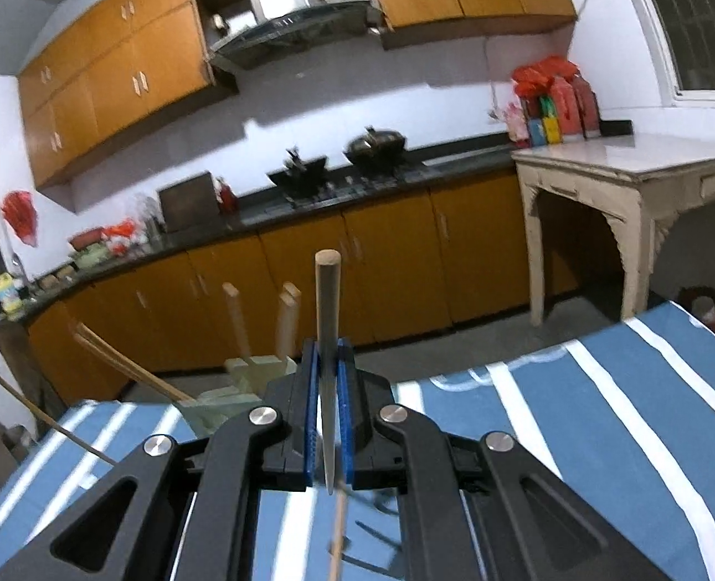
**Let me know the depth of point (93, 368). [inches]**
approximately 57.9 in

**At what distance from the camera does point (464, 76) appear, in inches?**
approximately 63.5 in

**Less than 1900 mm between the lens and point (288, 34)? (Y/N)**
Y

